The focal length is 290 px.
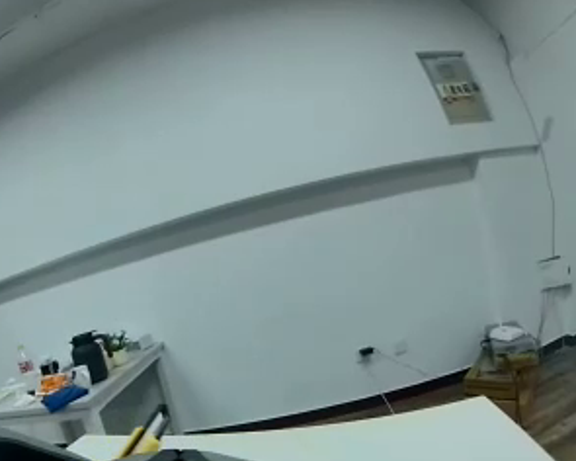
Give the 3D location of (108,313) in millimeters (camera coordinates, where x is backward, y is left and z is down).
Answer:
(-1514, 1080, 474)

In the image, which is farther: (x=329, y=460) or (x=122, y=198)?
(x=122, y=198)

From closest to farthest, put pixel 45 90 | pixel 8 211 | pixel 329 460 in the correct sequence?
pixel 329 460
pixel 8 211
pixel 45 90

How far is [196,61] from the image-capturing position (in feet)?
5.821

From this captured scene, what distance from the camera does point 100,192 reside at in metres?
1.587

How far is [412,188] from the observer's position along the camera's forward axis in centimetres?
187.0

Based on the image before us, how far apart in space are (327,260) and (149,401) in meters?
1.370

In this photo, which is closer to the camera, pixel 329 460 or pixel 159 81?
pixel 329 460

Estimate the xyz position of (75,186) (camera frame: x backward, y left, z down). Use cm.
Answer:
(-157.5, 129.4, -35.2)

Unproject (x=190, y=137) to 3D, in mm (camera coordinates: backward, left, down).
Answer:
(-1696, 539, -562)

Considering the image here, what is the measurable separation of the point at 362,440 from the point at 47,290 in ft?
6.533

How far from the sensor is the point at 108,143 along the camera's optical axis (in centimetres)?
164.1

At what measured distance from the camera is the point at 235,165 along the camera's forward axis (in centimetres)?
169.6

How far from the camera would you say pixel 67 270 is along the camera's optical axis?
1514 millimetres

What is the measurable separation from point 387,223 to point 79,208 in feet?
6.114

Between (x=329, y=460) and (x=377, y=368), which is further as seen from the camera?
(x=377, y=368)

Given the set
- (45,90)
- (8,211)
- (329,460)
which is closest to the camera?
(329,460)

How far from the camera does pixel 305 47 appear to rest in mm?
1853

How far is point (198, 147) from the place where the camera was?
5.547 ft

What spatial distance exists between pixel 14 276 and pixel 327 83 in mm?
2371

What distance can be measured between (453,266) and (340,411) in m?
1.103

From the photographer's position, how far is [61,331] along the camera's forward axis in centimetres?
143.8

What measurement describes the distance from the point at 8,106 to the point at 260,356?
2602 mm
